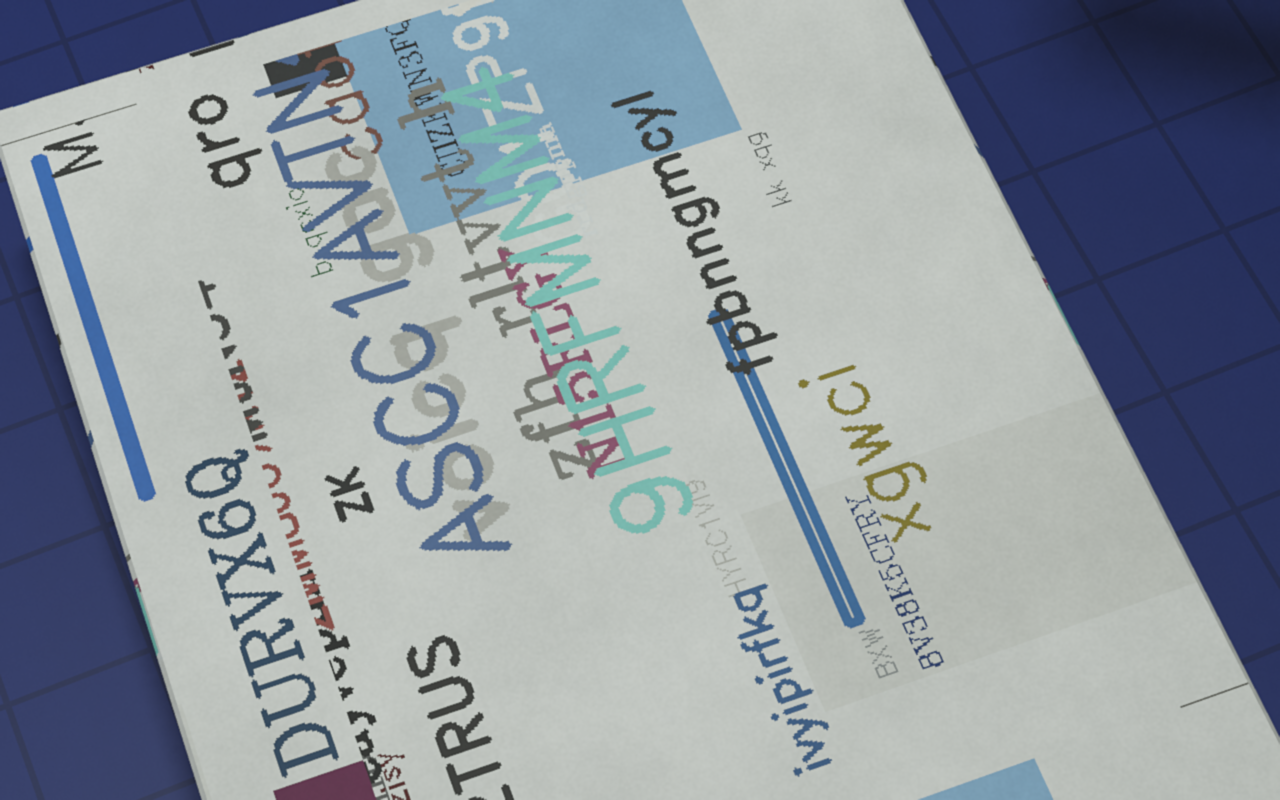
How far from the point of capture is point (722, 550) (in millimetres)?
502

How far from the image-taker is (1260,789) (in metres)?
0.48

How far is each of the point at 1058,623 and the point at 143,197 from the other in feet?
0.57

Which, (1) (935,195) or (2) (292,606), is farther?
(1) (935,195)

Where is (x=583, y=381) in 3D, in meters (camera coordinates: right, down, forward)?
(-0.009, -0.003, 0.519)

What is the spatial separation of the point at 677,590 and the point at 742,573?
11mm

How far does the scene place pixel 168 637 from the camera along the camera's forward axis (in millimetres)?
497

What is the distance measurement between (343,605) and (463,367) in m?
0.05

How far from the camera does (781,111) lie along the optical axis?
1.787ft

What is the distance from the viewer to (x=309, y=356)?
52.3cm

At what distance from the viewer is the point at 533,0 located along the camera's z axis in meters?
0.56

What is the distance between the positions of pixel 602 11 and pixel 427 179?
0.05 metres

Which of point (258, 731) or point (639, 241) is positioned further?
point (639, 241)

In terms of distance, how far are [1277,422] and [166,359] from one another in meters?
0.20

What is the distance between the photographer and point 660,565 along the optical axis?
1.644ft

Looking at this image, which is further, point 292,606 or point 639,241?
point 639,241

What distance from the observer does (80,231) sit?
53.7 cm

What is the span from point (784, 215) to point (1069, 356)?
0.06 metres

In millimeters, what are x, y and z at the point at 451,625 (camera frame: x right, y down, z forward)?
(-30, 36, 497)

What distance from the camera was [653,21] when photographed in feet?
1.82

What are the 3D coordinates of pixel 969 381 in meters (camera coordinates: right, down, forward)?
(0.055, -0.003, 0.516)
